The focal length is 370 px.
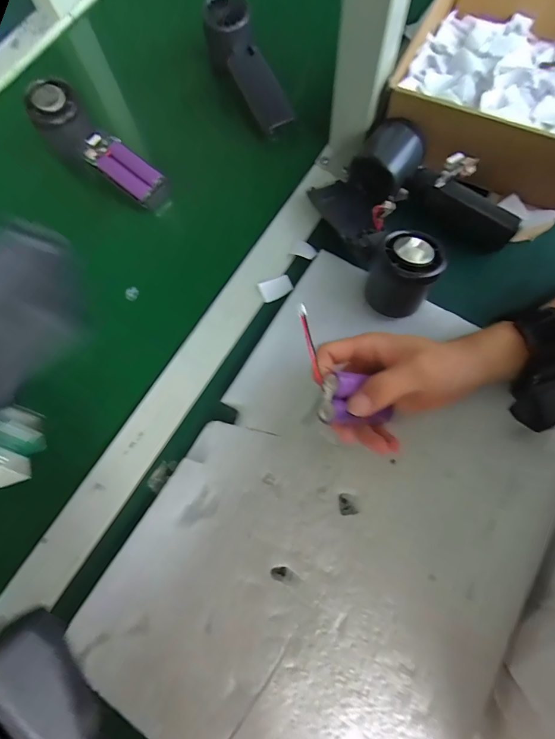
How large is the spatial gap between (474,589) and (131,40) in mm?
766

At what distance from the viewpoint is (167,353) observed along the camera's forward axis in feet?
2.14

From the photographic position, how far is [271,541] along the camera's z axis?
0.30 meters

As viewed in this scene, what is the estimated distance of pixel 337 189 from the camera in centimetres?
37.1

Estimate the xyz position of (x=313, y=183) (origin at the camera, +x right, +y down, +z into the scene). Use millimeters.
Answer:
(39, -199, 394)

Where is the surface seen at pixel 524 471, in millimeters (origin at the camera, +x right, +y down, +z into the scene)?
(197, 82, 293)

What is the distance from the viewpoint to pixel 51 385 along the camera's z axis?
59.0 centimetres

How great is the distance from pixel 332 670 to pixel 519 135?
0.45 metres

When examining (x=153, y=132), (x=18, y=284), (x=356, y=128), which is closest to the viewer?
(x=356, y=128)

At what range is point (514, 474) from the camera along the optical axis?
0.29 m

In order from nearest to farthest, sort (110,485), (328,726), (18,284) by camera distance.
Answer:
1. (328,726)
2. (110,485)
3. (18,284)

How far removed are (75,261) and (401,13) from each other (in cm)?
51.2

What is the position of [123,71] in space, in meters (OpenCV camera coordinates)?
(-0.236, -0.456, 0.564)

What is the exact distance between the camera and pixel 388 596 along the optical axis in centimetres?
27.8

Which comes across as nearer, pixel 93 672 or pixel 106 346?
pixel 93 672

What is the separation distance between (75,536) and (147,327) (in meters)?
0.39

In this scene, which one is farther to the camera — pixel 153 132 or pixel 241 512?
pixel 153 132

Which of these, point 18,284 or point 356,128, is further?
point 18,284

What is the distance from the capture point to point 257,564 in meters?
0.29

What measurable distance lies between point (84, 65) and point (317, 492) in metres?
0.68

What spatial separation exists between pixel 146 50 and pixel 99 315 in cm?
39.0

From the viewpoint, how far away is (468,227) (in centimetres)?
34.4

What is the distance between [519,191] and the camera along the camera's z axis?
1.181 feet
